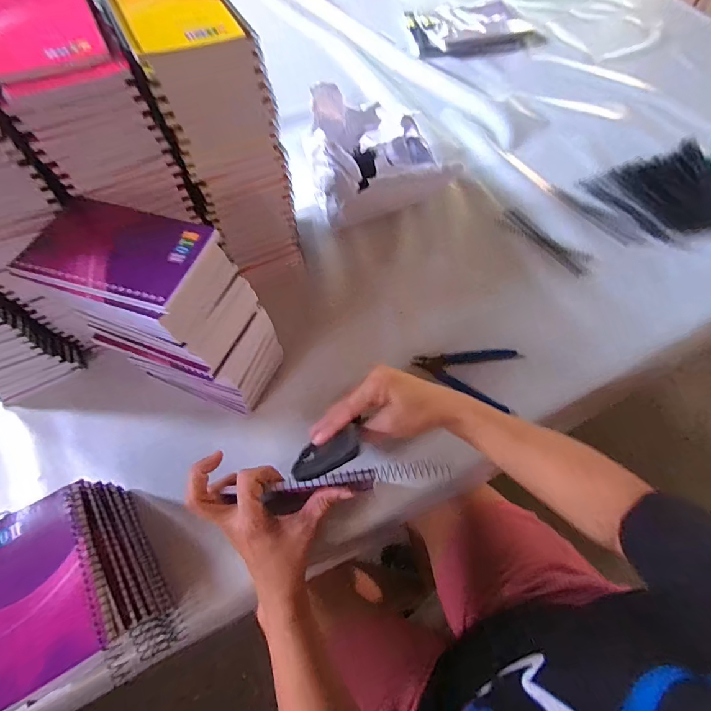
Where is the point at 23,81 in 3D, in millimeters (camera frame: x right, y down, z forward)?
(-226, -188, 298)

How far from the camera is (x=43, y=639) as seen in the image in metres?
0.31

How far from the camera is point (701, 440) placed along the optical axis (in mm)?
1228

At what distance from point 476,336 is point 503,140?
39.8 cm

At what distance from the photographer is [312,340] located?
50.6 cm

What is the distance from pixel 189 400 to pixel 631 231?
641mm

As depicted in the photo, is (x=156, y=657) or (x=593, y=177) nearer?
(x=156, y=657)

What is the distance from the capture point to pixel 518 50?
79.8cm

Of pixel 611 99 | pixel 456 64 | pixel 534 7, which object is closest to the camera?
pixel 611 99

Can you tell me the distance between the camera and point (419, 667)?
0.48 m

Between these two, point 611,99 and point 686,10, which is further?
point 686,10

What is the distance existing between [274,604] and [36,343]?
35.4 centimetres

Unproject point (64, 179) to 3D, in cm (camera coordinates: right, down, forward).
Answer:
(-23.3, -14.3, 34.8)

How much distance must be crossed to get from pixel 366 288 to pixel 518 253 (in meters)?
0.22

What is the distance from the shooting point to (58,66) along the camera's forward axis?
1.002 ft

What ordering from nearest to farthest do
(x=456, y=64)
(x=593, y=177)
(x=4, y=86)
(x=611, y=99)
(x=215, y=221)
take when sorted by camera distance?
(x=4, y=86)
(x=215, y=221)
(x=593, y=177)
(x=611, y=99)
(x=456, y=64)

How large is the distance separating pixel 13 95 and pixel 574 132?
2.448 ft

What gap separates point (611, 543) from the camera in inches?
12.93

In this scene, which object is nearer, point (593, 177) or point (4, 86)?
point (4, 86)

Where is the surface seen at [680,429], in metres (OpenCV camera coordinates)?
(1.077, 0.243, 1.248)

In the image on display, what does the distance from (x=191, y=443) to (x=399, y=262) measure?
0.33 m

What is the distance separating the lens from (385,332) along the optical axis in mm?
512

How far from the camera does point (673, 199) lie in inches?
22.33
